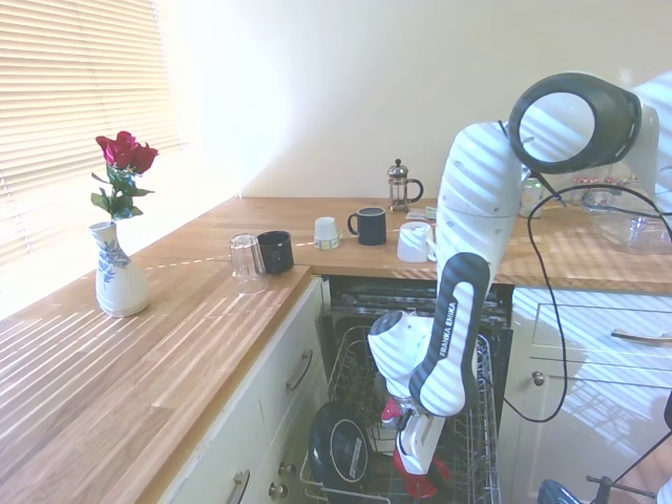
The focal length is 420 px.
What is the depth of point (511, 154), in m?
0.54
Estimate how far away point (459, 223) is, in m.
0.57
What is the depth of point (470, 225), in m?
0.57
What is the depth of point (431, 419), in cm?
76.1
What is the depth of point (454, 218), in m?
0.58
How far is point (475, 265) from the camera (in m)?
0.55
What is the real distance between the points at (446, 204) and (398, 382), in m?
0.32
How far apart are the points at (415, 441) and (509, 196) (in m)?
0.43
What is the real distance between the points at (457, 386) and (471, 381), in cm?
2.2
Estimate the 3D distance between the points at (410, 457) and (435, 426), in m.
0.09
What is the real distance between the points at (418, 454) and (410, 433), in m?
0.04
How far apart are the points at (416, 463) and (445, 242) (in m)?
0.38
